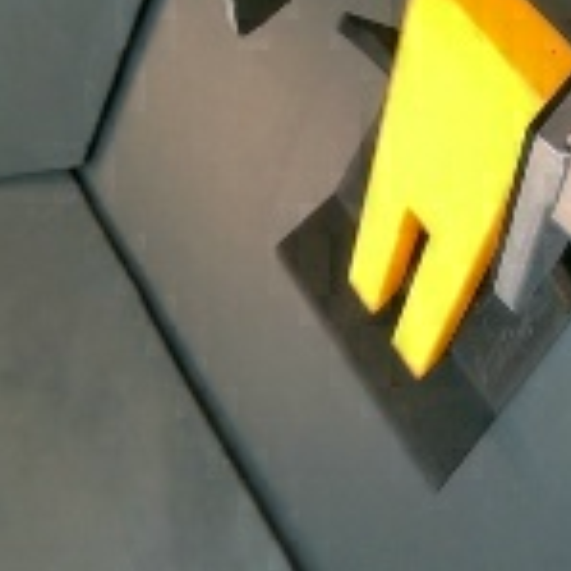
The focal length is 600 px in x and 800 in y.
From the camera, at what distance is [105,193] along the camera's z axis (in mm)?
447

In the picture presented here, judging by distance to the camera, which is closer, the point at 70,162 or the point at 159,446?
the point at 159,446

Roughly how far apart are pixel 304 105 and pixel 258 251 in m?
0.074

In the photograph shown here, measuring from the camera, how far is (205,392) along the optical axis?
0.408 m

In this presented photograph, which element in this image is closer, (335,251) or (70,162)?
(335,251)

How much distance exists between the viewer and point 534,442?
276 millimetres

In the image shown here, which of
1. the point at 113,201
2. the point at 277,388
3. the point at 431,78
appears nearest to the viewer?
the point at 431,78

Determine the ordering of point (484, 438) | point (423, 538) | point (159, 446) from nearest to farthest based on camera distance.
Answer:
point (484, 438) < point (423, 538) < point (159, 446)

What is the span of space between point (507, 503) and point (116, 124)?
31.6cm

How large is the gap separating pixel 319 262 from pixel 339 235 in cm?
1.6

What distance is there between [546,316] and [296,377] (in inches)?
5.96

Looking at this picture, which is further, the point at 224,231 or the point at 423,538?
the point at 224,231

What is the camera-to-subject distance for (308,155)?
1.100ft

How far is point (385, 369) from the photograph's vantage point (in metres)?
0.287

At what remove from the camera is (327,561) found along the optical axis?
0.362 metres

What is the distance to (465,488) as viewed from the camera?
0.302 m

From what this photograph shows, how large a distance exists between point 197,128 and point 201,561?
0.199m

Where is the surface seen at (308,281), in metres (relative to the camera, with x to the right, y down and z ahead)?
(0.012, -0.002, 0.303)

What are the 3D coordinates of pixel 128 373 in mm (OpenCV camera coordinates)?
(-102, 43, 410)

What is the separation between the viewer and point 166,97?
0.398 meters

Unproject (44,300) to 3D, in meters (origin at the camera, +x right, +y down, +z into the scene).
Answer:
(-0.165, 0.007, 0.431)

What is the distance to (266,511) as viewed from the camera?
1.270 ft

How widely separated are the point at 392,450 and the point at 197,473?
0.427 feet
